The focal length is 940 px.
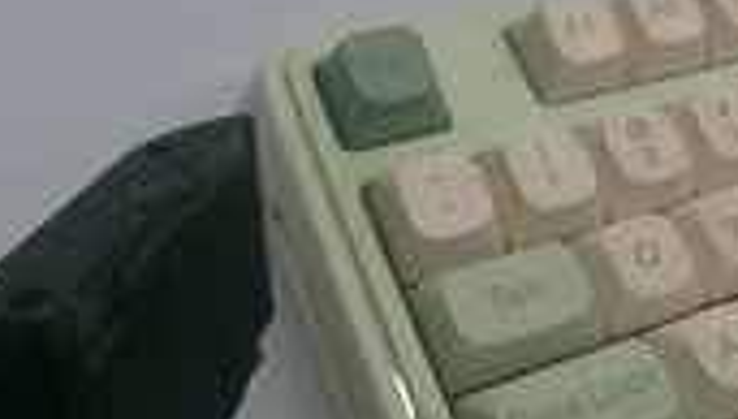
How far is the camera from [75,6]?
220 mm

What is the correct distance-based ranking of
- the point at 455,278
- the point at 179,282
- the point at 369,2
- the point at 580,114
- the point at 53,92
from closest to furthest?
the point at 179,282
the point at 455,278
the point at 580,114
the point at 53,92
the point at 369,2

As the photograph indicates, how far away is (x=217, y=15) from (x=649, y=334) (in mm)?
127

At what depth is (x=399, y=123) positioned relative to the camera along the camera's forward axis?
6.28 inches

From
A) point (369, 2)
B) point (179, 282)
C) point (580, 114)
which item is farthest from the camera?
point (369, 2)

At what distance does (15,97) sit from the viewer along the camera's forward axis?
20.4cm

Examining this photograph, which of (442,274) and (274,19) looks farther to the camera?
(274,19)

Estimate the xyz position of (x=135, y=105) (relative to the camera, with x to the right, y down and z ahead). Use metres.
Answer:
(-0.047, -0.022, 0.204)

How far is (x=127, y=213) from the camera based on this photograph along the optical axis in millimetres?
82

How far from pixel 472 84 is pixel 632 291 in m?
0.05

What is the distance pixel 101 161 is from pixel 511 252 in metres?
0.09

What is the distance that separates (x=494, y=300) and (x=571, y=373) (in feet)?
0.05

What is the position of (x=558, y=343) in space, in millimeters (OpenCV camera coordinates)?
(29, 20, 140)

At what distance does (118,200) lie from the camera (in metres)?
0.08

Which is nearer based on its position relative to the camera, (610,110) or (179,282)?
(179,282)

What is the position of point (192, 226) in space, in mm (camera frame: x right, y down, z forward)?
(-15, 1, 85)

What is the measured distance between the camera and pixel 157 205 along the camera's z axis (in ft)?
0.27

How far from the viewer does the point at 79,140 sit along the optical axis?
0.651 ft

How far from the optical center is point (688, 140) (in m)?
0.16

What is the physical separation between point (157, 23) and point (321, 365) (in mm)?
94

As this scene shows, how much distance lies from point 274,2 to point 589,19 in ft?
0.28

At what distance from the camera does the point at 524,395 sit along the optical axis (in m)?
0.13
